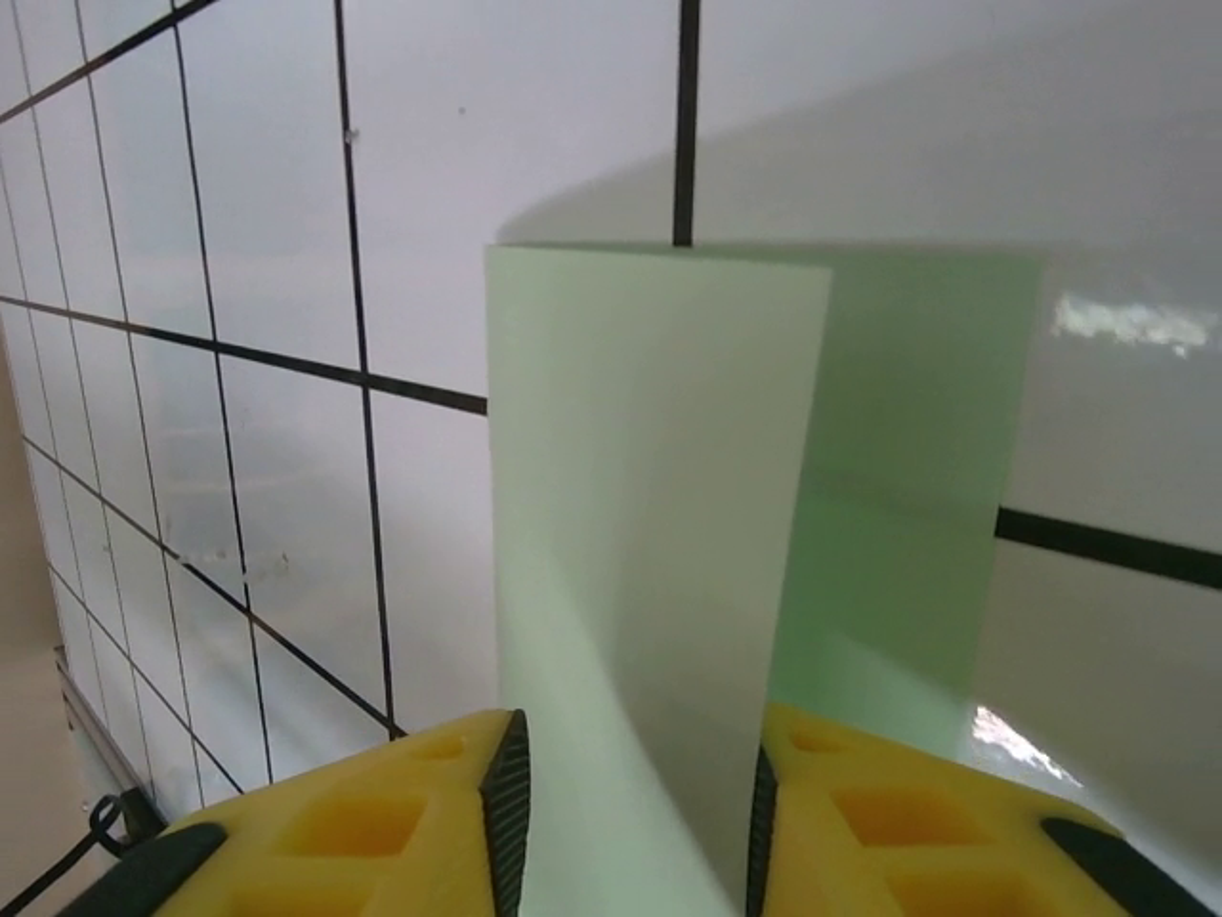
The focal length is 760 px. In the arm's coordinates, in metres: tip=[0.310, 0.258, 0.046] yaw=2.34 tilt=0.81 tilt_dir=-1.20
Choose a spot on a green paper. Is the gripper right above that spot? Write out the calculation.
Green paper: pixel (592, 419)
Going straight down, the gripper lands at: (778, 656)
Offset right in the picture ≈ -0.021 m
Offset up in the picture ≈ 0.037 m
Picture right, in the arm's axes = (cos(yaw), sin(yaw)) = (cos(2.34), sin(2.34)) = (-0.696, 0.718)
Picture up, in the arm's axes = (-sin(yaw), cos(yaw)) = (-0.718, -0.696)
Move = offset right · picture right + offset up · picture up = -0.021 · (-0.696, 0.718) + 0.037 · (-0.718, -0.696) = (-0.012, -0.041) m
Target = tip + move = (0.310, 0.258) + (-0.012, -0.041) = (0.298, 0.217) m
Distance to move = √((-0.012)² + (-0.041)²) = 0.043 m
Lined up (within 0.02 m)? 0.043 ≥ 0.02, so no
